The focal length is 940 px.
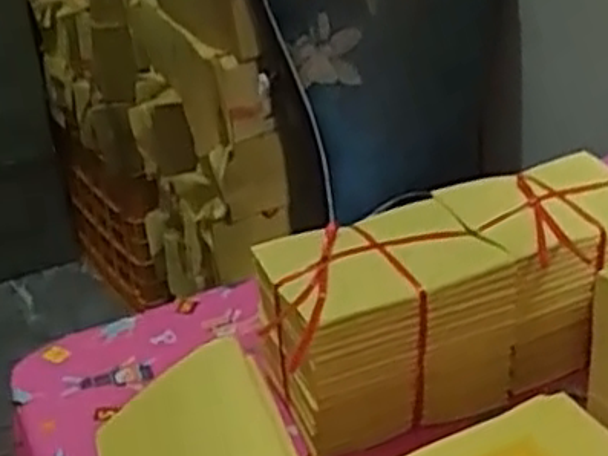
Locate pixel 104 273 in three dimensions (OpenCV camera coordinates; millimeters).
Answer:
(-487, 110, 2304)

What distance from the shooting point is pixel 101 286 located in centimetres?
240.5

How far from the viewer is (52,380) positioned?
0.785m

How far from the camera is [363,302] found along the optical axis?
2.054ft

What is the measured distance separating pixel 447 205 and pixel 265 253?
144 millimetres

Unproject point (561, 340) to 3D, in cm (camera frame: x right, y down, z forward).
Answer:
(19.4, 8.5, 70.6)

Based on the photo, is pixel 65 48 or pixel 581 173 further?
pixel 65 48

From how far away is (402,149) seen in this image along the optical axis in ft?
5.466

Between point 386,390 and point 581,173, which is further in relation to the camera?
point 581,173

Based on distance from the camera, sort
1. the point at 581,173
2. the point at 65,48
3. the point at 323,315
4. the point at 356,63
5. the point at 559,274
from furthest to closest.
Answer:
the point at 65,48 > the point at 356,63 > the point at 581,173 > the point at 559,274 > the point at 323,315

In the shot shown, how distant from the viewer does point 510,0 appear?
1.516 m

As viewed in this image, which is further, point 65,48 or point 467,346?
point 65,48

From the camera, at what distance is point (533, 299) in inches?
26.79

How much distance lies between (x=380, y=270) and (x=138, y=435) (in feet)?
0.920

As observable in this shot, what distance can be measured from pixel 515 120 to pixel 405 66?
35.5 centimetres

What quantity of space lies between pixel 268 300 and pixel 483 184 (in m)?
0.191

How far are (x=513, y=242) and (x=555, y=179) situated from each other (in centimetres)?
7.5

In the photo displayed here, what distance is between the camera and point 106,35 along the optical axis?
6.130ft

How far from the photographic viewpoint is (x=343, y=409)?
66.1 centimetres

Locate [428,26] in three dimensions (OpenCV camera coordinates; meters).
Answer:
(0.190, -0.309, 1.438)

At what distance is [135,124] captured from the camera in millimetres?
1811

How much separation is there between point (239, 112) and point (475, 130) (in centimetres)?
47.7

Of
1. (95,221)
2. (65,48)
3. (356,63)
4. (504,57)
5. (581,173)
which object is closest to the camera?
(581,173)
